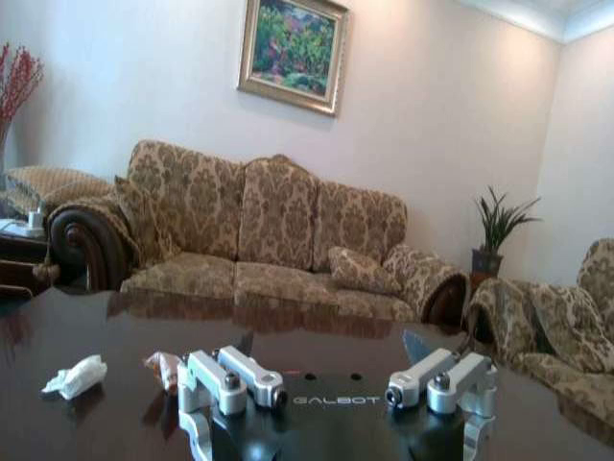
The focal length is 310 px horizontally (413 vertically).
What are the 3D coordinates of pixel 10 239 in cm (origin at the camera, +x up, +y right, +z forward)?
(-1.9, -136.7, 140.1)

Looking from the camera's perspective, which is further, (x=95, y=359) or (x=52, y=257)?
(x=52, y=257)

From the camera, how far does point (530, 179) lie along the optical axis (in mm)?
3034

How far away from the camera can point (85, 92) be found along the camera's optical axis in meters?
2.11

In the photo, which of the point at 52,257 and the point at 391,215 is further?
the point at 391,215

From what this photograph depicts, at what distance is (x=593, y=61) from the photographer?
2.71 metres

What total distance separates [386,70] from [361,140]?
0.48 meters

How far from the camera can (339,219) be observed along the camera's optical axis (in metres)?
2.28

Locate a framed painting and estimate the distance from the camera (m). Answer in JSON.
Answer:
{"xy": [292, 54], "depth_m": 2.389}

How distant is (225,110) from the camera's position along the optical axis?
233.5 cm

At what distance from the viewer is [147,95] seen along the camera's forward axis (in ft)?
7.21

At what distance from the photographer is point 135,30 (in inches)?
84.31

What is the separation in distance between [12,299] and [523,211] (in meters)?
3.83

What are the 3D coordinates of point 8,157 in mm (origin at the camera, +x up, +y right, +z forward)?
(380, -1996, 2036)

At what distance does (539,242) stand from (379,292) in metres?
2.17

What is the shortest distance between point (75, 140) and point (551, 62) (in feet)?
13.41

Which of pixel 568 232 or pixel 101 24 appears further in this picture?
pixel 568 232

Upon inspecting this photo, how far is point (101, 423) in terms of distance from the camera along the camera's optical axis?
0.55 meters
